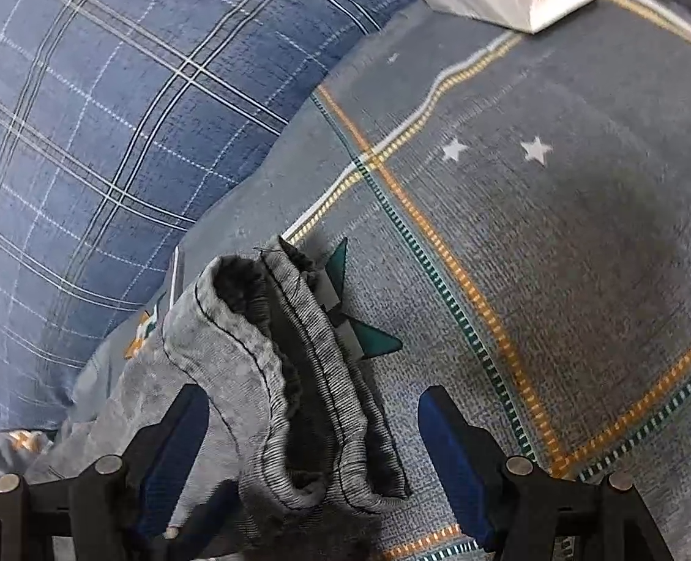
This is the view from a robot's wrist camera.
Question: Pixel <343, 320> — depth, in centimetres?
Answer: Roughly 20.3 cm from the viewpoint.

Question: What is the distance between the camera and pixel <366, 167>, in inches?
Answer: Depth: 9.3 in.

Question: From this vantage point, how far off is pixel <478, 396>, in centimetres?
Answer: 14.2 cm.

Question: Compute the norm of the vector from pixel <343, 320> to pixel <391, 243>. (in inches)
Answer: It's about 1.9 in.

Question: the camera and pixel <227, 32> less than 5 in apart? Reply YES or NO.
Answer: NO

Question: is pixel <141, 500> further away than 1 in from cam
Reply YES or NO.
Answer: YES

